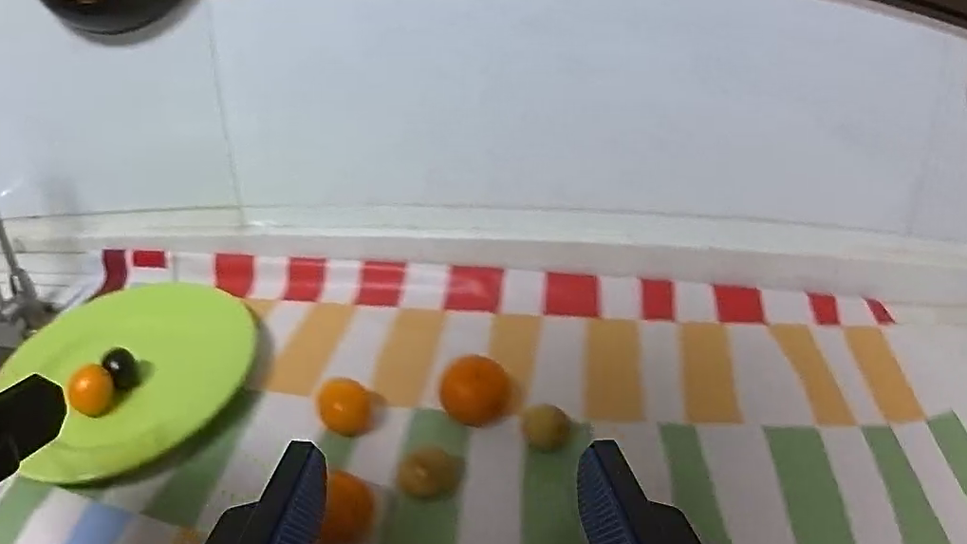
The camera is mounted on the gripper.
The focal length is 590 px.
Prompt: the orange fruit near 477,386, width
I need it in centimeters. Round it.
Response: 4 cm

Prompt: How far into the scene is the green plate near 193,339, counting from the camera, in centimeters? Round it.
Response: 41 cm

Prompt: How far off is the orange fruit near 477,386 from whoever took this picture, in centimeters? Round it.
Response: 32 cm

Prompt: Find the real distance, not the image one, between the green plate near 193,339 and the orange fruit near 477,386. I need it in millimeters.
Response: 226 mm

